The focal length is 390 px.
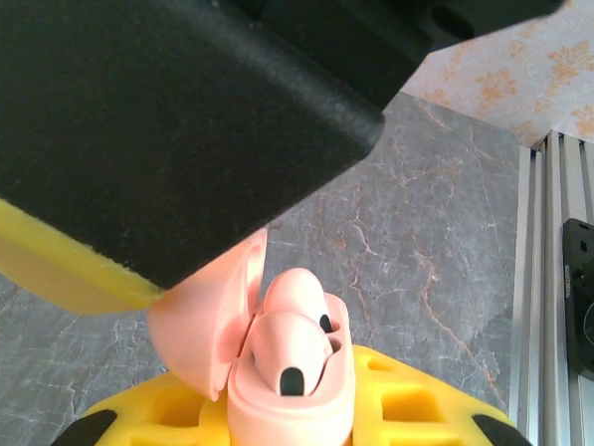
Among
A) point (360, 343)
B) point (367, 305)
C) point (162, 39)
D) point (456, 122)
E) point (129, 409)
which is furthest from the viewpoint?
point (456, 122)

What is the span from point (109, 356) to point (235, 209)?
272 mm

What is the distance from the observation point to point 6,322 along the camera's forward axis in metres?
0.272

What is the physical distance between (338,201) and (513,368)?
21.6cm

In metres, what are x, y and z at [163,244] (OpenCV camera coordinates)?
(-0.017, 0.003, 0.048)

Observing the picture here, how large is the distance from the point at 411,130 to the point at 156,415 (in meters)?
0.532

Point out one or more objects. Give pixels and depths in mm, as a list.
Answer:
- open pink case (294, 407): 52 mm
- earbud (290, 347): 56 mm

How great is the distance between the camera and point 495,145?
549 millimetres

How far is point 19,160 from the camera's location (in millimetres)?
43

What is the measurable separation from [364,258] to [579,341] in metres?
0.196

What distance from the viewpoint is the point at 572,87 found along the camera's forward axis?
1.843 feet

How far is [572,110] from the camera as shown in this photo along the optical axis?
58.0 cm

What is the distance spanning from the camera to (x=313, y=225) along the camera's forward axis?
0.387 m

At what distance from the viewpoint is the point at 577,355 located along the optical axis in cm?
33.1

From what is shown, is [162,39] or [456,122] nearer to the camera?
[162,39]

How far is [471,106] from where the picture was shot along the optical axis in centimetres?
63.3

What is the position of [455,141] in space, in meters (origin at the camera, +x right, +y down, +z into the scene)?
(0.215, -0.110, 0.537)

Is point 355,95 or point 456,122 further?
point 456,122
